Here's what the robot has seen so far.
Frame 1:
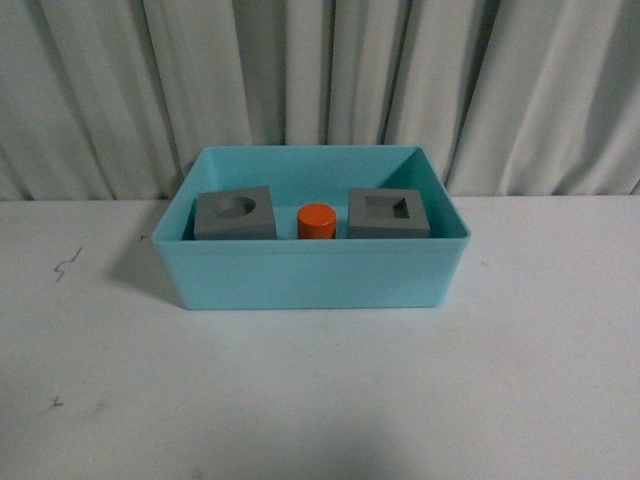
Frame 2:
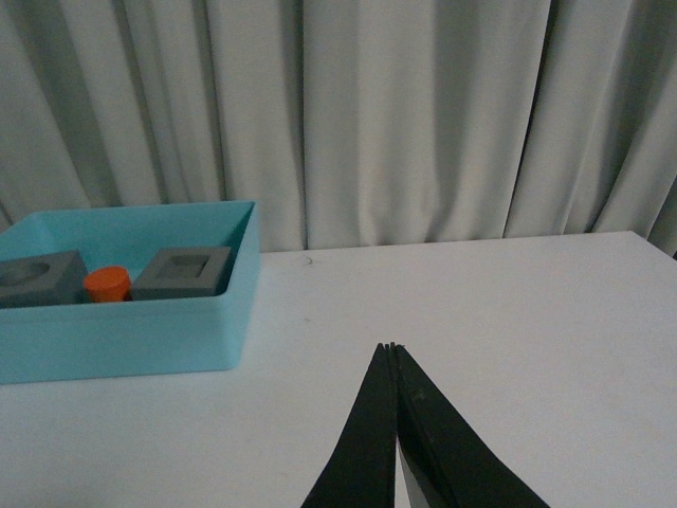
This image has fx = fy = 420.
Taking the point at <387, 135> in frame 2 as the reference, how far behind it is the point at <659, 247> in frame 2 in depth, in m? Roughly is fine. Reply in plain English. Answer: The additional distance from the camera to the point at <659, 247> in frame 2, beyond the point at <387, 135> in frame 2, is 0.12 m.
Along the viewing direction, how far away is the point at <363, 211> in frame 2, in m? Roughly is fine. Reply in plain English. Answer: The point at <363, 211> in frame 2 lies at roughly 0.64 m from the camera.
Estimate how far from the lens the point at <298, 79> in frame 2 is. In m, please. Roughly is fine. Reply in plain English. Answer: Measured from the camera, the point at <298, 79> in frame 2 is 0.55 m away.
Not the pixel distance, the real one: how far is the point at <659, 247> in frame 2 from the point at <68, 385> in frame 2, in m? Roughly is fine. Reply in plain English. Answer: Straight-line distance, the point at <659, 247> in frame 2 to the point at <68, 385> in frame 2: 0.89 m.
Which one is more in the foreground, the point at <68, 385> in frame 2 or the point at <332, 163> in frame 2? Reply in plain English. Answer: From the camera's viewpoint, the closer of the point at <68, 385> in frame 2 and the point at <332, 163> in frame 2 is the point at <68, 385> in frame 2.
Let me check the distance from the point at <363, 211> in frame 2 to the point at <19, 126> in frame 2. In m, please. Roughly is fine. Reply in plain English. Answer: The distance separating the point at <363, 211> in frame 2 and the point at <19, 126> in frame 2 is roughly 0.47 m.
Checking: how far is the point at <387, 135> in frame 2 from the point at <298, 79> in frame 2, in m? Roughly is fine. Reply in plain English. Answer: Straight-line distance, the point at <387, 135> in frame 2 to the point at <298, 79> in frame 2: 0.14 m.
